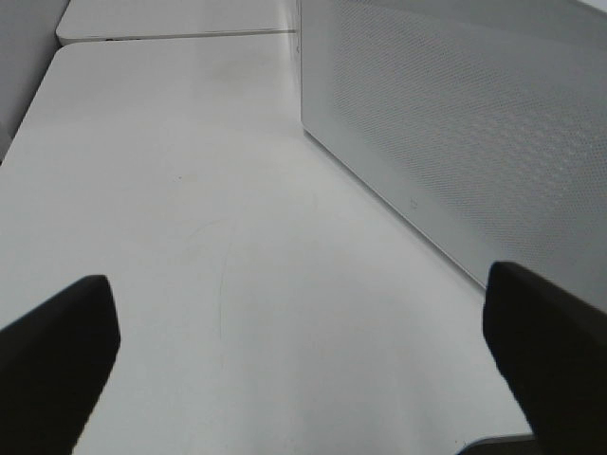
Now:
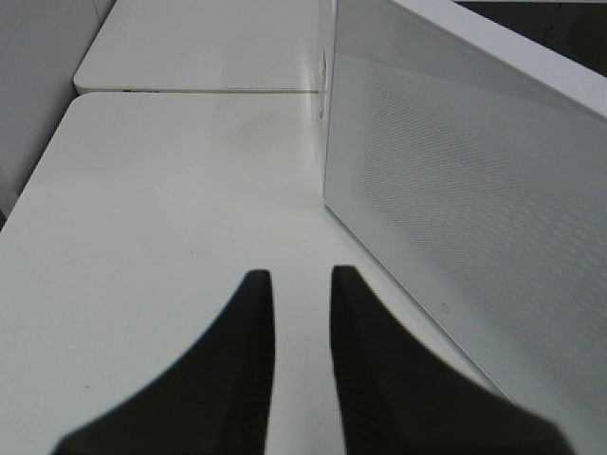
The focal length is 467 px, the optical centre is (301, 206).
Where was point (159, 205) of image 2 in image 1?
[146, 139]
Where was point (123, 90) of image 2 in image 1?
[106, 39]
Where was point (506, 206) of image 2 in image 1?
[456, 90]
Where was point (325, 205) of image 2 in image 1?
[304, 130]
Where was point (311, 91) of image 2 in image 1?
[289, 30]
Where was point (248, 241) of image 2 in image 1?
[233, 166]
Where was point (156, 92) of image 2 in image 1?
[137, 39]
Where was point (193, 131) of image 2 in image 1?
[174, 73]
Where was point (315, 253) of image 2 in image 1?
[295, 173]
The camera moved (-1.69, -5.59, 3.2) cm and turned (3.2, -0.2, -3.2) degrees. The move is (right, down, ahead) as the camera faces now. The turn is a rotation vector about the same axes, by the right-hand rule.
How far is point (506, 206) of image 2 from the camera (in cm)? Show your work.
Match in image 1: (456, 90)
Lens distortion: small
Corrected for the turn = (456, 90) rotated by (-3.2, 0.2, 3.2) degrees = (461, 126)
Parallax in y = 126 - 206 = -80 px
Pixels from centre = 126 - 206 = -80 px
Depth = (focal length * move down - pixels from centre * move ahead) / parallax = (467 * (-5.59) - (-80) * 3.2) / (-80) = (-2610.53 - (-256)) / (-80) = -2354.53 / (-80) = 29.4 cm
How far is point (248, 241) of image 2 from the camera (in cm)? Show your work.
Match in image 1: (233, 166)
Lens distortion: small
Corrected for the turn = (233, 166) rotated by (-3.2, 0.2, 3.2) degrees = (236, 189)
Parallax in y = 189 - 241 = -52 px
Pixels from centre = 189 - 206 = -17 px
Depth = (focal length * move down - pixels from centre * move ahead) / parallax = (467 * (-5.59) - (-17) * 3.2) / (-52) = (-2610.53 - (-54.4)) / (-52) = -2556.13 / (-52) = 49.2 cm
